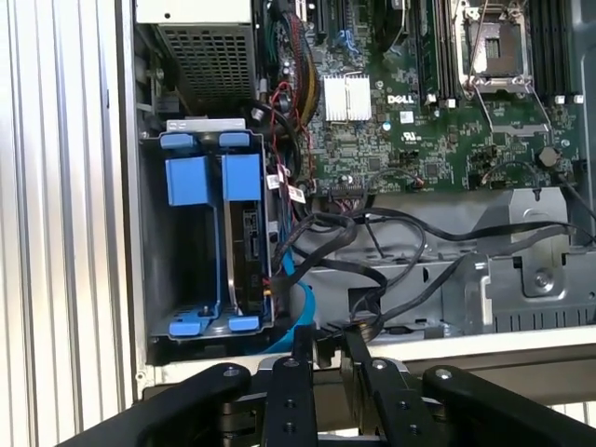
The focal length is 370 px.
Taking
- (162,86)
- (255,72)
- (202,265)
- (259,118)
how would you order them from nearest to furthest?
(162,86) < (255,72) < (259,118) < (202,265)

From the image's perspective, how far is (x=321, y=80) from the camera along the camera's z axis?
35.0 cm

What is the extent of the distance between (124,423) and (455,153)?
367 mm

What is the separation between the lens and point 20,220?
0.338m

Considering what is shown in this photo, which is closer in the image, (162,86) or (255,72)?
(162,86)

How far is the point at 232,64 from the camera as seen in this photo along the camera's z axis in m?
0.249

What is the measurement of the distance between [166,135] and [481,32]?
343mm

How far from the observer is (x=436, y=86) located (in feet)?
1.112

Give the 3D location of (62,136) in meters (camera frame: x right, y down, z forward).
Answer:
(-0.222, -0.087, 0.346)

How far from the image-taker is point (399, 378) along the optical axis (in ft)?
0.339

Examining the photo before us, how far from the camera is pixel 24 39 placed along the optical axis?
13.58 inches

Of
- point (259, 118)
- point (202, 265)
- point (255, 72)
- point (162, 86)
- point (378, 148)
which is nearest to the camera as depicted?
point (162, 86)

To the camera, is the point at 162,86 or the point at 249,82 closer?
the point at 162,86

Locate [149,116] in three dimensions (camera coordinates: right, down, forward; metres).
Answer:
(-0.087, -0.066, 0.216)

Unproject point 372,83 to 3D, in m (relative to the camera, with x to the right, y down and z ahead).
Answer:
(0.074, -0.141, 0.358)

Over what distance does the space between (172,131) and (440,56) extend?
0.908 ft

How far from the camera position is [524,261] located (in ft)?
0.939

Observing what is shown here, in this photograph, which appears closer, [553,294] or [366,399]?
[366,399]

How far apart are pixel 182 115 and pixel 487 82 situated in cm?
30.3

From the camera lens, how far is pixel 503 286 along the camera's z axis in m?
0.283

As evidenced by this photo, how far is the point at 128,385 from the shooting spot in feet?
1.117

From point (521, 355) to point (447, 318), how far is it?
6.3 cm

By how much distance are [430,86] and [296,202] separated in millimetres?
175
